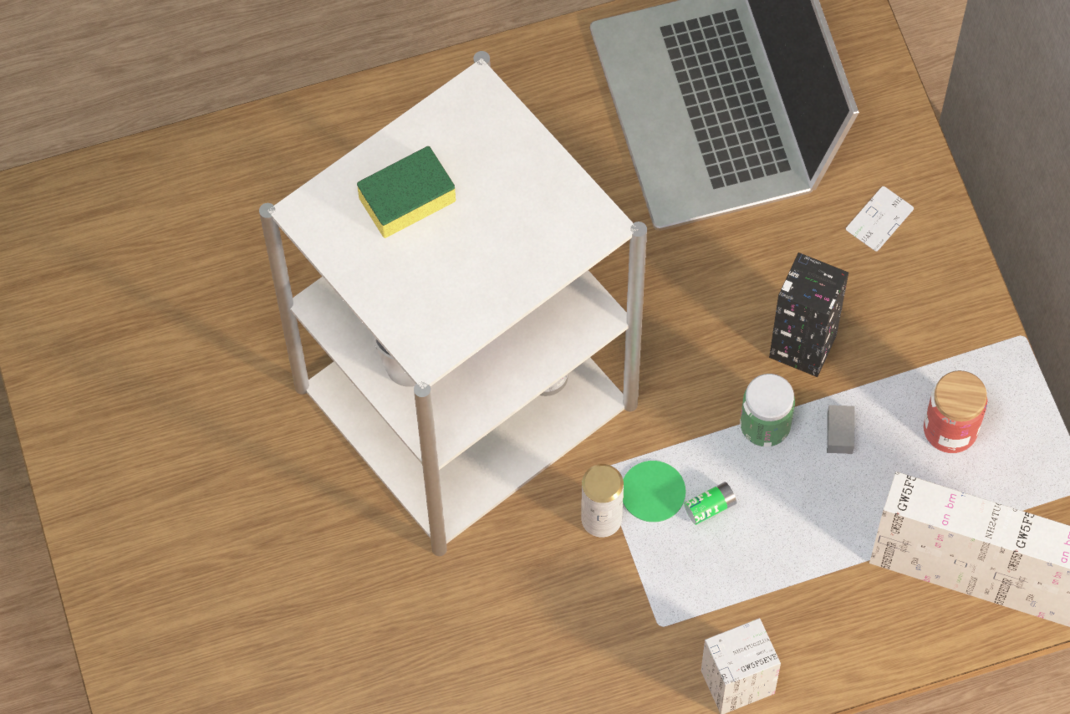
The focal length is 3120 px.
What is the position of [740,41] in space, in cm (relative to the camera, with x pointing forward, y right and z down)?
(435.7, 28.6, -44.0)

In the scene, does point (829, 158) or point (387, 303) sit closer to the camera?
point (387, 303)

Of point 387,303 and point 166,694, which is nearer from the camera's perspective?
point 387,303

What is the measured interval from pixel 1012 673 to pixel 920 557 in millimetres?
847

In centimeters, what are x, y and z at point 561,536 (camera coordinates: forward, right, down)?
(407.8, 3.4, 23.4)

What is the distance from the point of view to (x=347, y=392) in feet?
13.62

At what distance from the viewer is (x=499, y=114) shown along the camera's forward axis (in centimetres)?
372.7

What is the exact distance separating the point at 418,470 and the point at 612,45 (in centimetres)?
68.6

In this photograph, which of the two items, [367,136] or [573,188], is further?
[367,136]

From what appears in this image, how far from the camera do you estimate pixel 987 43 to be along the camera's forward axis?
4.72 m

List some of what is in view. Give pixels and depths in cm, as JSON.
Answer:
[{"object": "box", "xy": [740, 666], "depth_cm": 387.2}, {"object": "card", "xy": [879, 218], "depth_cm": 425.8}]

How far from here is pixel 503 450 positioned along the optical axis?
4117 millimetres

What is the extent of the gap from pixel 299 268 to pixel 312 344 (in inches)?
4.47

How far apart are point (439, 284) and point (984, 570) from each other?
32.51 inches

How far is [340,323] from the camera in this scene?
12.816 feet

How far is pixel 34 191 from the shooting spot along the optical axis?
428.7 centimetres

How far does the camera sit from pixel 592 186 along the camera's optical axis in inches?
145.19

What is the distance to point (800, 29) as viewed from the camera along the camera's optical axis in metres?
4.21
